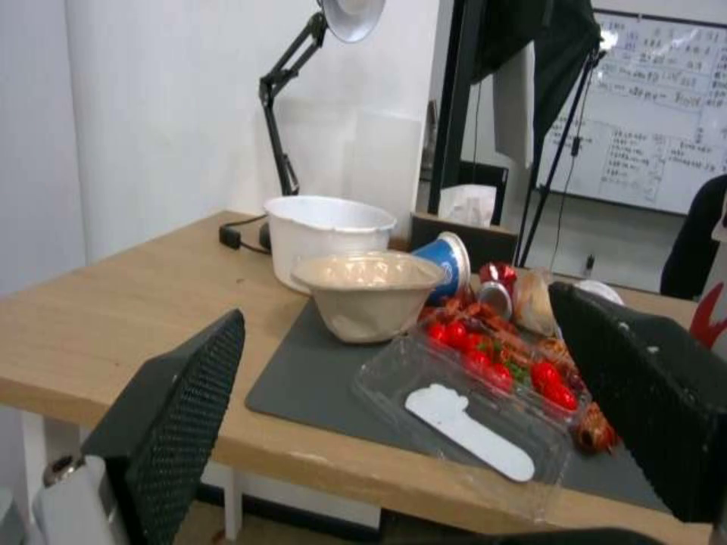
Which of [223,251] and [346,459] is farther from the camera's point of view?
[223,251]

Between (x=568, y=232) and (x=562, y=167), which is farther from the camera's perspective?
(x=568, y=232)

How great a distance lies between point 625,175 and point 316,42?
101.75 inches

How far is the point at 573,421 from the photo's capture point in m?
0.344

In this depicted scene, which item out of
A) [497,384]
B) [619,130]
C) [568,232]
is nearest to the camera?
[497,384]

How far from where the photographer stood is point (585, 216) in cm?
283.2

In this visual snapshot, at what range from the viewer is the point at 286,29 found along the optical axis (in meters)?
0.832

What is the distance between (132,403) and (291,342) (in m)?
0.372

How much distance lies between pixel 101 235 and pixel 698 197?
8.098 feet

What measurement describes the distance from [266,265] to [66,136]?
26.12 inches

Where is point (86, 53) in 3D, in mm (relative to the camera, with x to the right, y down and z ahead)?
(-696, -423, 899)

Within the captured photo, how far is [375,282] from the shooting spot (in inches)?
20.26

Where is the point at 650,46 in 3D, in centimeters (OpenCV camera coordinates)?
(179.0, -110.9, 231.3)

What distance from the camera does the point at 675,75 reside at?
7.659 feet

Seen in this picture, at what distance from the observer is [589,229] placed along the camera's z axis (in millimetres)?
2850

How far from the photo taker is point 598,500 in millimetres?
299

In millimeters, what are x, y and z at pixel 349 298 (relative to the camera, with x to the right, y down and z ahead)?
(-19, 16, 418)

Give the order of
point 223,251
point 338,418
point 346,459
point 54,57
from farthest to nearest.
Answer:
point 54,57, point 223,251, point 338,418, point 346,459

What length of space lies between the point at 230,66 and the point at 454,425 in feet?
2.677

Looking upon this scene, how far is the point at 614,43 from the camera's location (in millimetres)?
2328

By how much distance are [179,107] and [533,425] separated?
0.935 metres

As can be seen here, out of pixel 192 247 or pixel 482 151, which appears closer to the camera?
pixel 192 247

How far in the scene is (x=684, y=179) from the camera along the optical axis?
2.457 meters
